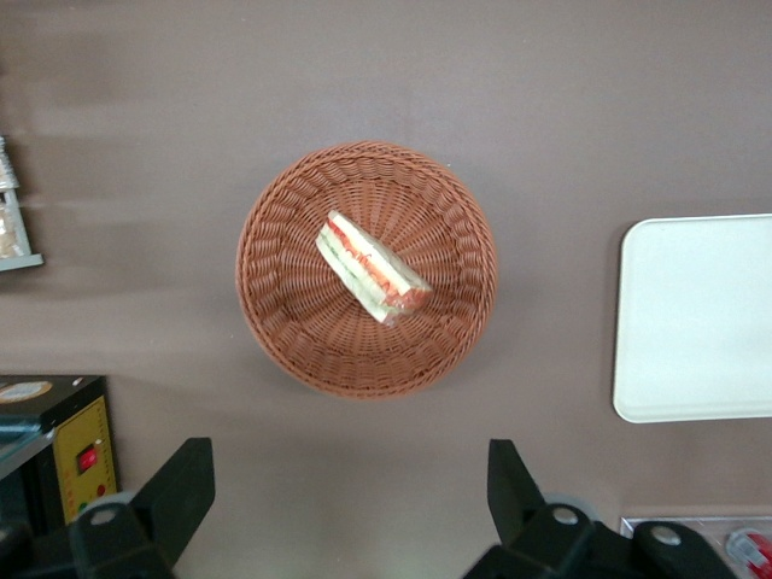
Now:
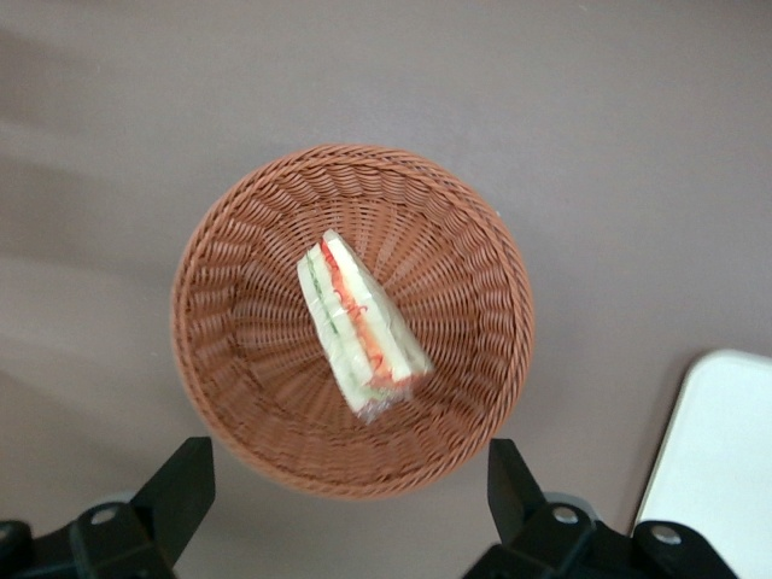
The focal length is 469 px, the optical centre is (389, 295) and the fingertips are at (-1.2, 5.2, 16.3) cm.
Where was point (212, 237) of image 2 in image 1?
[253, 238]
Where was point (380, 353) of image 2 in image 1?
[387, 280]
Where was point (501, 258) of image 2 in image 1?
[455, 197]
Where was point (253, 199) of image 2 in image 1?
[273, 204]
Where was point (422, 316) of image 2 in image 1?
[414, 254]
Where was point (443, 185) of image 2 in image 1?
[400, 156]
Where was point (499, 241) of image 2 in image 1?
[451, 185]
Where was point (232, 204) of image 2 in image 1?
[260, 211]
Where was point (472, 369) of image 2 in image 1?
[461, 283]
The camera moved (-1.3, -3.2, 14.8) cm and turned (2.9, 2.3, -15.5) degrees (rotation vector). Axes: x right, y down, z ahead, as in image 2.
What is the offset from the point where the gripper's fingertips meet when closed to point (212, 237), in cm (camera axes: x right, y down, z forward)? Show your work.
Match in image 1: (253, 238)
Lens distortion: small
Without the rotation = (253, 238) rotated by (-2.9, -2.3, 15.5) degrees = (251, 224)
Shift in x = 251 - 212 = 39 px
Pixels from centre = 251 - 389 = -138 px
Depth = (focal length * move right - pixels from centre * move ahead) / shift = (469 * (-1.3) - (-138) * 14.8) / 39 = (-609.7 - (-2042.4)) / 39 = 1432.7 / 39 = 36.7 cm
Right of the camera = (x - centre x) * depth / focal length = (212 - 389) * 36.7 / 469 = -13.9 cm
Down from the camera = (y - centre y) * depth / focal length = (237 - 295) * 36.7 / 469 = -4.5 cm
From the fingertips = (right, down, depth) - fingertips = (-13.9, -4.5, 36.7) - (-1.2, 5.2, 16.3) = (-12.7, -9.7, 20.4) cm
Is that point where the fingertips would close? no
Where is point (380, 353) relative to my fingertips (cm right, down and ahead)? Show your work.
Match in image 1: (387, 280)
Lens distortion: small
Without the rotation = (387, 280) rotated by (-2.9, -2.3, 15.5) degrees = (369, 301)
Shift in y = 301 - 353 = -52 px
Pixels from centre = 301 - 295 = 6 px
Depth = (focal length * move down - pixels from centre * move ahead) / shift = (469 * (-3.2) - 6 * 14.8) / (-52) = (-1500.8 - 88.8) / (-52) = -1589.6 / (-52) = 30.6 cm
Right of the camera = (x - centre x) * depth / focal length = (380 - 389) * 30.6 / 469 = -0.6 cm
Down from the camera = (y - centre y) * depth / focal length = (353 - 295) * 30.6 / 469 = 3.8 cm
From the fingertips = (right, down, depth) - fingertips = (-0.6, 3.8, 30.6) - (-1.2, 5.2, 16.3) = (0.6, -1.4, 14.3) cm
Is that point where the fingertips would close? no
